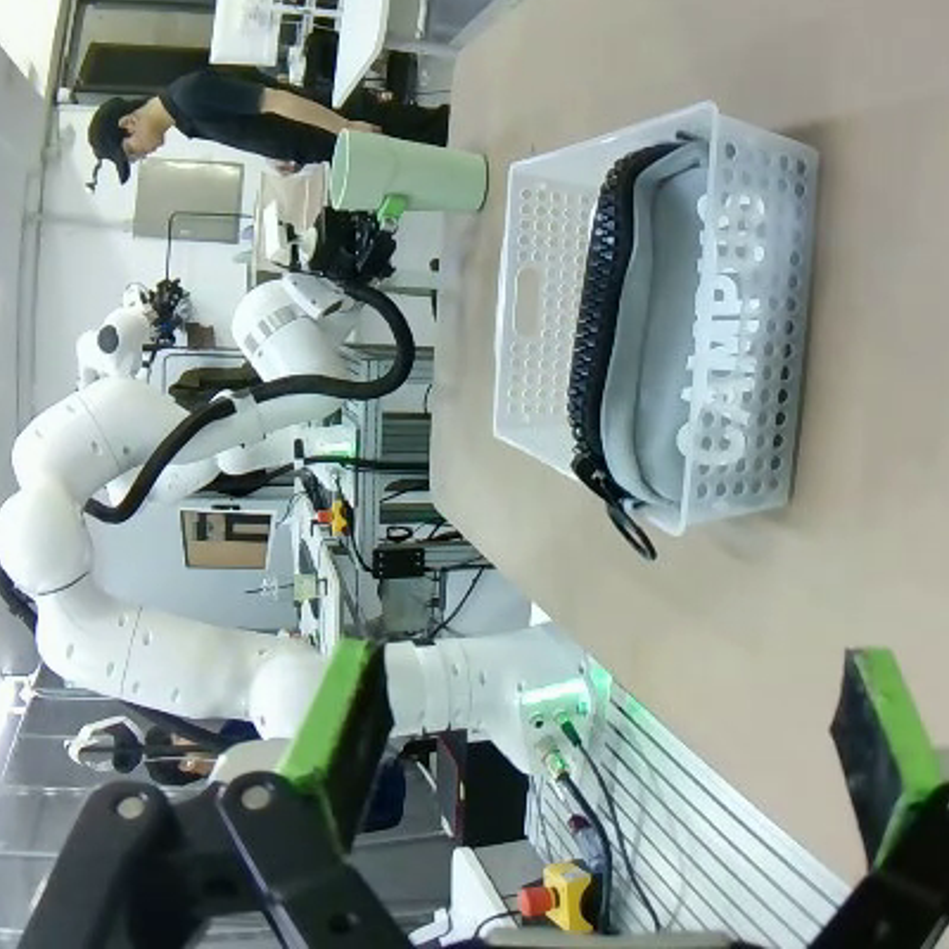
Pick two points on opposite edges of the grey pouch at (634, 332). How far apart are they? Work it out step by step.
Real size ≈ 20.2 cm
Endpoints: (619, 530), (648, 149)
Size in the image = √((648 - 619)² + (530 - 149)²) = 382 px
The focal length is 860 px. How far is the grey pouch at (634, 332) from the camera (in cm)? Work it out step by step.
Distance from the camera = focal length · real size / size in the image = 860 · 20.2 / 382 = 45.5 cm
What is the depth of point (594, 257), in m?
0.449
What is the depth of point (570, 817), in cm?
100.5
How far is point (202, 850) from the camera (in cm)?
8.8
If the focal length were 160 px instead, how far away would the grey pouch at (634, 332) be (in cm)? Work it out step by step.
Distance from the camera = focal length · real size / size in the image = 160 · 20.2 / 382 = 8.5 cm
